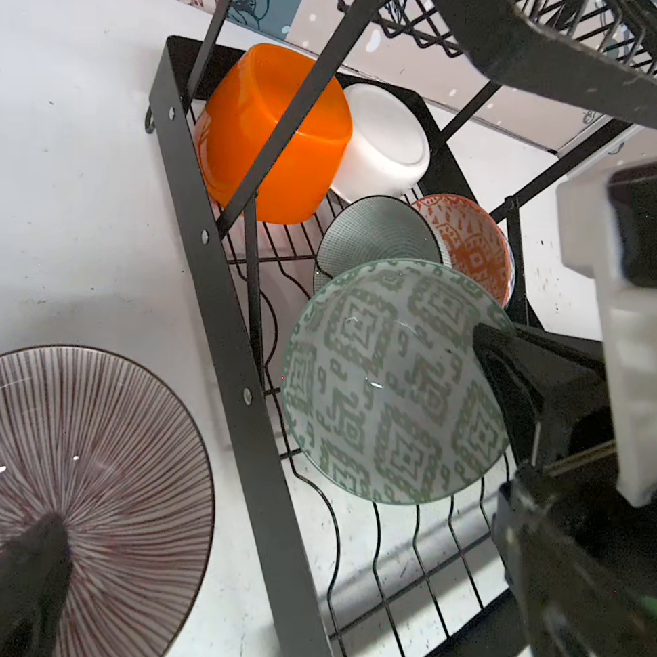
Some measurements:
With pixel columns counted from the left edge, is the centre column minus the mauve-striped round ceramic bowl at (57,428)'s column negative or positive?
Positive
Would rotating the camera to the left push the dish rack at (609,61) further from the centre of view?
Yes
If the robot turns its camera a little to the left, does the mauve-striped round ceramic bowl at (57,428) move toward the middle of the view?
Yes
